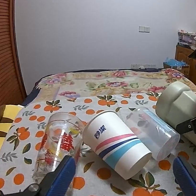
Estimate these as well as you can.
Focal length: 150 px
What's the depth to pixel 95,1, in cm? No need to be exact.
about 171 centimetres
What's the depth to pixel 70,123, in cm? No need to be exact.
about 21 centimetres
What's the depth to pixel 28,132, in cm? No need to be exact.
about 28 centimetres
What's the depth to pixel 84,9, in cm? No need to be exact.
about 176 centimetres
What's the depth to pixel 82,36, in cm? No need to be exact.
about 194 centimetres
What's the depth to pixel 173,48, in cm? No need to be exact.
about 209 centimetres
